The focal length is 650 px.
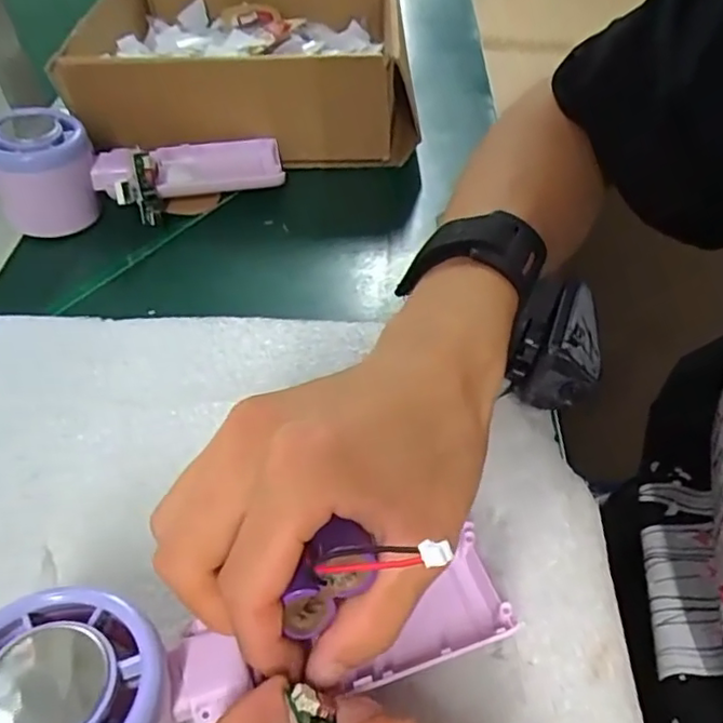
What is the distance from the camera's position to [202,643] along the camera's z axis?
0.198 meters

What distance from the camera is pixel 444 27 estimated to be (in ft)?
2.011

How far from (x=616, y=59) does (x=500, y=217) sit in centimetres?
10.1

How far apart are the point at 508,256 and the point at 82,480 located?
199mm

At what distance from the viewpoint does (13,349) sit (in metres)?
0.316

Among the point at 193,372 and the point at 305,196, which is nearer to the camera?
the point at 193,372

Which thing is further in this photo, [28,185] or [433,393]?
[28,185]

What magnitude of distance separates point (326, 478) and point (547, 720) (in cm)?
11.2

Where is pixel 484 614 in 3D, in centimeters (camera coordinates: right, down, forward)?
(4.3, 8.9, 22.5)

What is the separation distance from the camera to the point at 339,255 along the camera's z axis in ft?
1.261

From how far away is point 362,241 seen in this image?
39.0 centimetres

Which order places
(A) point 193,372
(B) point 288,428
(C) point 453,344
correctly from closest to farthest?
1. (B) point 288,428
2. (C) point 453,344
3. (A) point 193,372

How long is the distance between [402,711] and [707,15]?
287 mm

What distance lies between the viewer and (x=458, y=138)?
471 mm

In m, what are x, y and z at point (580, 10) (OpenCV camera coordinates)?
(0.295, -0.471, 0.855)

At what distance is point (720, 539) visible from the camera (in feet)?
0.819

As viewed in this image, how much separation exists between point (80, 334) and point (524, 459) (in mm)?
220

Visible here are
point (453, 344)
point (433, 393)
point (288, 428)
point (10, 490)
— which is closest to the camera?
point (288, 428)

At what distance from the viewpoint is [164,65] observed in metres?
0.382

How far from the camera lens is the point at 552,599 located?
0.752 feet

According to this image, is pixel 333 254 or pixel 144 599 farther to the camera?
pixel 333 254

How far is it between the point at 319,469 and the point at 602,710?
126 mm

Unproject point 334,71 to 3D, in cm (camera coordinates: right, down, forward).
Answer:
(-1.6, -17.4, 39.0)
